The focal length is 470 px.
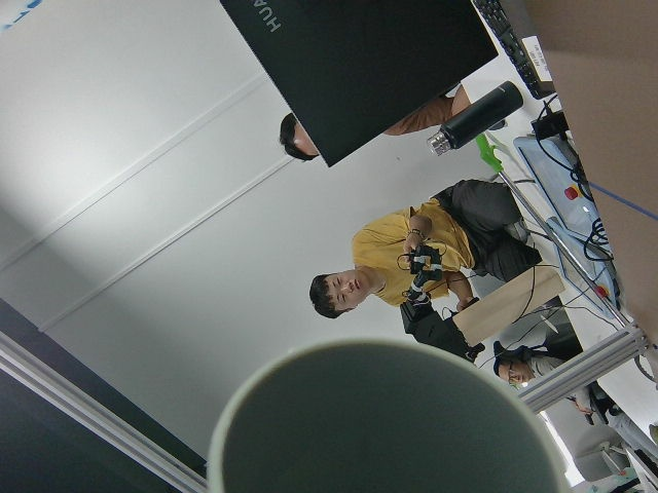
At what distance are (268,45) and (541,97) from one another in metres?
0.583

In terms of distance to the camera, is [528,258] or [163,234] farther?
[163,234]

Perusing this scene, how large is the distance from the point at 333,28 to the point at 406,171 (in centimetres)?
214.8

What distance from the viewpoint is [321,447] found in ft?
0.589

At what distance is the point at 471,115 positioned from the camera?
3.591 ft

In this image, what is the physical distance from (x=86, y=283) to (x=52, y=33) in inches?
53.65

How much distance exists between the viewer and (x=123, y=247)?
9.017ft

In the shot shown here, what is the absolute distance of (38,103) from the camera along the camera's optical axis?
2.423 meters

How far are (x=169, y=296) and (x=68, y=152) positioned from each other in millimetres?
982

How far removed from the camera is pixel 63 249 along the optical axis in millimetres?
2705

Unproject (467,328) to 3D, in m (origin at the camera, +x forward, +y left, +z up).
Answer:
(1.741, -0.506, -0.306)

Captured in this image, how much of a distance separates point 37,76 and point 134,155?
1.912ft

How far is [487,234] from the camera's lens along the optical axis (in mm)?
2039

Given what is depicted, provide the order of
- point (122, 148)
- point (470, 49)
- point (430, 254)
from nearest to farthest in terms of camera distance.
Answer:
point (470, 49) < point (430, 254) < point (122, 148)

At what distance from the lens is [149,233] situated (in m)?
2.741

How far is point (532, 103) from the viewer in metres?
1.060

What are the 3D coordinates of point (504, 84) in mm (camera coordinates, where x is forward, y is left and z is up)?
(1101, -406, 372)

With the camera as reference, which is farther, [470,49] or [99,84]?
[99,84]

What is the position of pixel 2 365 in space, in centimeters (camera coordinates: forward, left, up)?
(75.0, 51.9, -19.1)

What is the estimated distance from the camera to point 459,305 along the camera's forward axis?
6.672 ft

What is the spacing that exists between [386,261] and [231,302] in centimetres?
119.8

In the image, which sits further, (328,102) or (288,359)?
(328,102)

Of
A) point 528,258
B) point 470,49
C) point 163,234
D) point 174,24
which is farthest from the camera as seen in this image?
point 163,234
